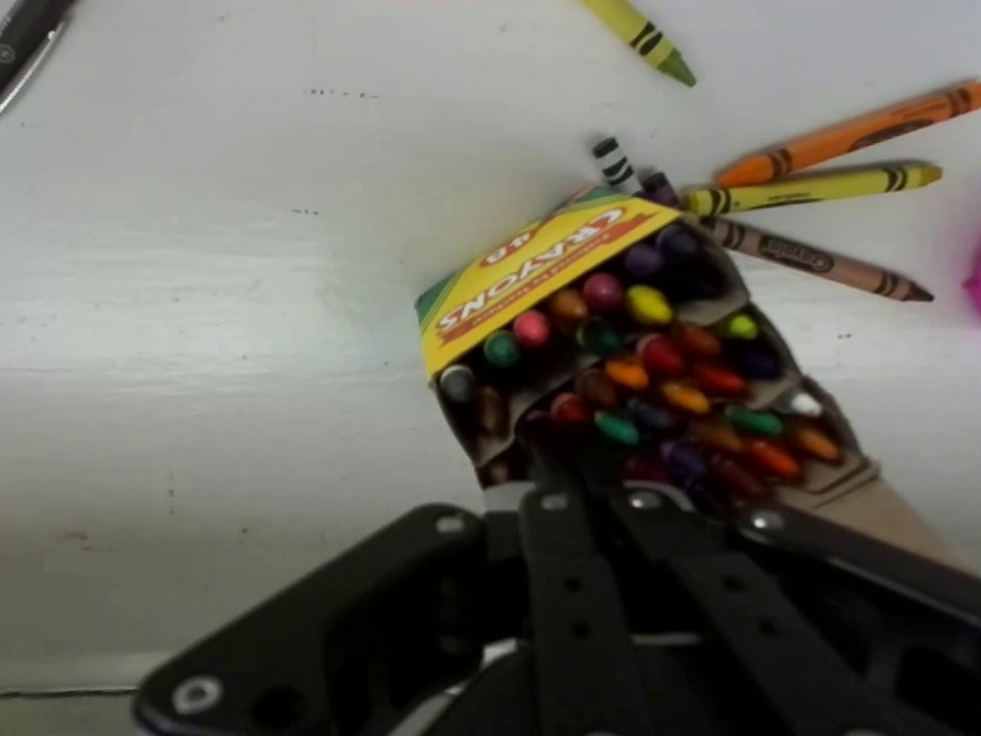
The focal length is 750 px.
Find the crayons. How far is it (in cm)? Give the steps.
Location: (819, 189)
Edges: (684, 204), (940, 173)
Apparent size = √((940 - 684)² + (204 - 173)²) = 258 px
Physical size ≈ 8.7 cm
Distance = focal length · physical size / apparent size = 750 · 8.7 / 258 = 25.3 cm
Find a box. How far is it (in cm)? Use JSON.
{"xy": [543, 276], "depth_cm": 19.2}
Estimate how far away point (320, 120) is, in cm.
24.3
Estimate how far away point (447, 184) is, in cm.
25.2
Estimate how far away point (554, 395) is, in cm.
17.4
